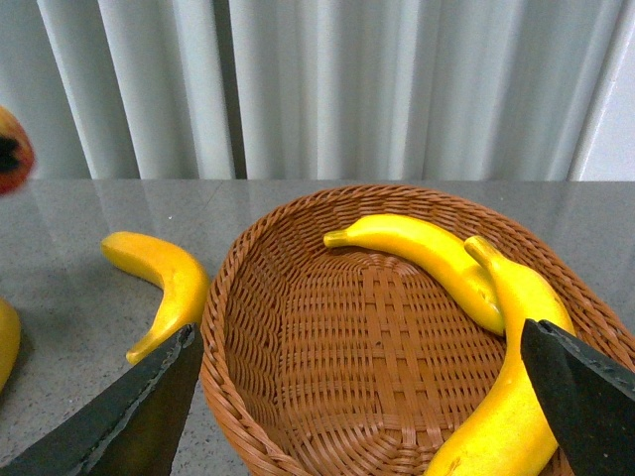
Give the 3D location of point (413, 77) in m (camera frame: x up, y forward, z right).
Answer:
(0.235, 0.559, 0.134)

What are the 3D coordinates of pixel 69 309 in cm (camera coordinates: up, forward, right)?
(-6.0, 35.0, -22.2)

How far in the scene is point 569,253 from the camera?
429 millimetres

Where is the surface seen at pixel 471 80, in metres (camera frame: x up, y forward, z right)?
(0.237, 0.572, 0.223)

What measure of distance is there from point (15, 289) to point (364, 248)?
1.131ft

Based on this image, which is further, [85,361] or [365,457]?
[85,361]

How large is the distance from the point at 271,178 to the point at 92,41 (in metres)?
0.319

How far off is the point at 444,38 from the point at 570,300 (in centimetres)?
43.3

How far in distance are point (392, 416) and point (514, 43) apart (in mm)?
530

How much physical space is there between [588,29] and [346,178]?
387mm

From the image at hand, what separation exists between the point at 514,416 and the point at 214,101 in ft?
1.771

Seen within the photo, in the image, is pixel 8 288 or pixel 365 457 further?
pixel 8 288

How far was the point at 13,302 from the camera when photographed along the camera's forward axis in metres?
0.361

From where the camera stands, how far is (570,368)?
83 millimetres

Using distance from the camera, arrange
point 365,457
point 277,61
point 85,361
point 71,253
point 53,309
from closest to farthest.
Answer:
point 365,457, point 85,361, point 53,309, point 71,253, point 277,61

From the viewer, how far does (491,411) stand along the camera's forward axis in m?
0.194

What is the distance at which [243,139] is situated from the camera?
60.6 cm

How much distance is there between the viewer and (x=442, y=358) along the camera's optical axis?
11.25 inches

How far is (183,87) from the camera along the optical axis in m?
0.600

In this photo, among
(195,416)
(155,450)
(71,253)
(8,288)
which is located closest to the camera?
(155,450)

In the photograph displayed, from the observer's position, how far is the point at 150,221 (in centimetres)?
49.9

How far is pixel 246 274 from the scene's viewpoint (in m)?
0.310

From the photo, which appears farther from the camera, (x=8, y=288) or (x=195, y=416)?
(x=8, y=288)
